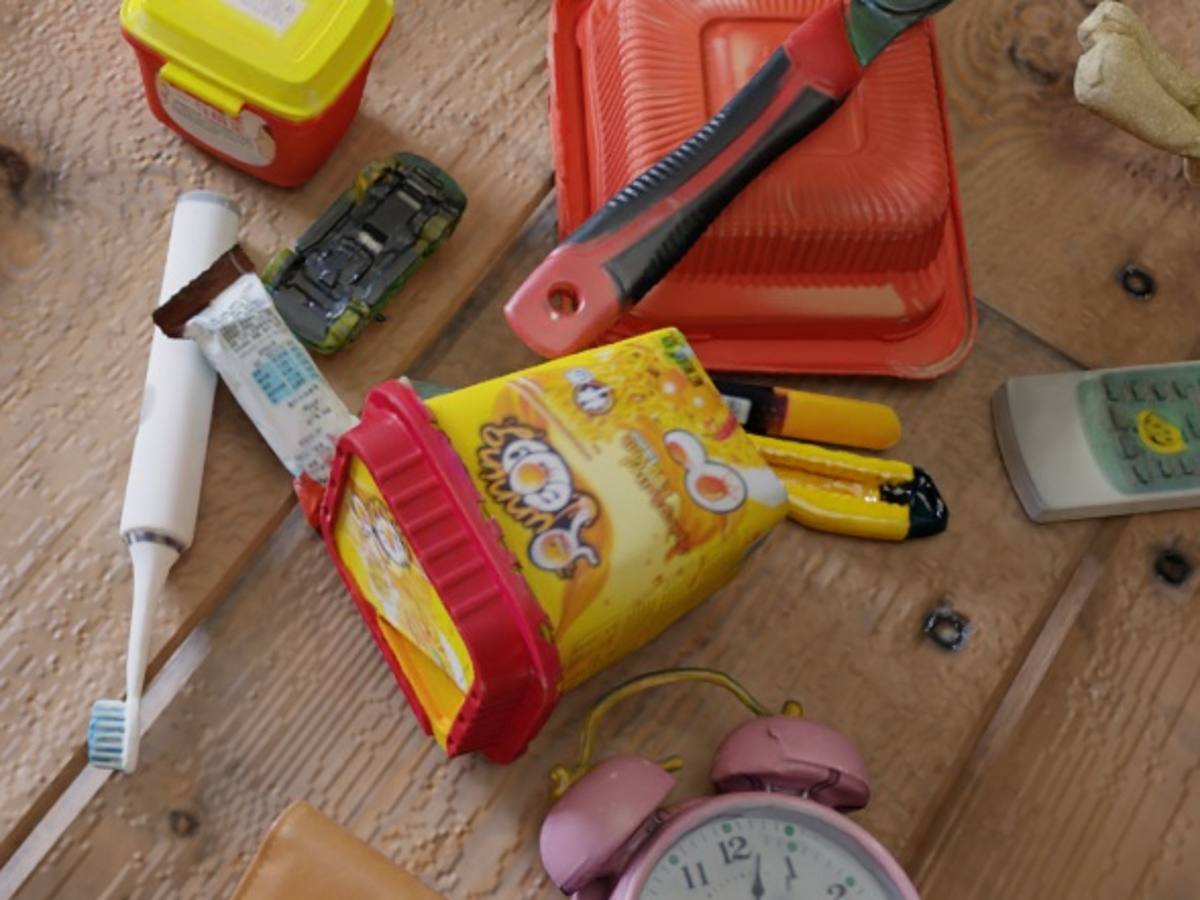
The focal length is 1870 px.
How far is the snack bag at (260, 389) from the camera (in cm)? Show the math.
Edge pixels: (167, 296), (322, 492)
True size: about 9.1 cm
Size in pixels = sqrt((322 - 167)^2 + (492 - 296)^2) = 250 px
Distance = focal length * true size / size in pixels = 1870 * 9.1 / 250 = 68.1 cm
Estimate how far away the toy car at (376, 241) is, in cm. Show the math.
Edge pixels: (287, 326), (446, 172)
True size: about 8.5 cm
Size in pixels = sqrt((446 - 287)^2 + (326 - 172)^2) = 221 px
Distance = focal length * true size / size in pixels = 1870 * 8.5 / 221 = 71.9 cm
